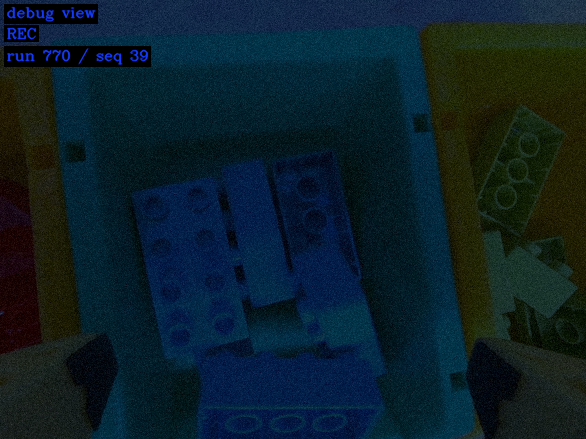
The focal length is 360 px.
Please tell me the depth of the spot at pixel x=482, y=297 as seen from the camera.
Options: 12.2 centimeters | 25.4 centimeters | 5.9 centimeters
12.2 centimeters
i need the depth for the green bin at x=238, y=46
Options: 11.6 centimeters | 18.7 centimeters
11.6 centimeters
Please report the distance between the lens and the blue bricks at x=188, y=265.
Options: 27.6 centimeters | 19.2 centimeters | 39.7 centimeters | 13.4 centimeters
13.4 centimeters
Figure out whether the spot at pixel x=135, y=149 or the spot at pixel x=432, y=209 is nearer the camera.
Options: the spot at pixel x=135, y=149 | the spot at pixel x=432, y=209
the spot at pixel x=432, y=209
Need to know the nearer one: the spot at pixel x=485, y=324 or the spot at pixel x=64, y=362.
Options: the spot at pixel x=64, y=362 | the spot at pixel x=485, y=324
the spot at pixel x=64, y=362
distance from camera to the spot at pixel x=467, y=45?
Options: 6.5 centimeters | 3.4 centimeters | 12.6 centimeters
12.6 centimeters
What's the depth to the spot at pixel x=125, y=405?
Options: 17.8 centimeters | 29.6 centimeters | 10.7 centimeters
10.7 centimeters
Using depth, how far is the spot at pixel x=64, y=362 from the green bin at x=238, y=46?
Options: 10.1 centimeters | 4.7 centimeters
10.1 centimeters
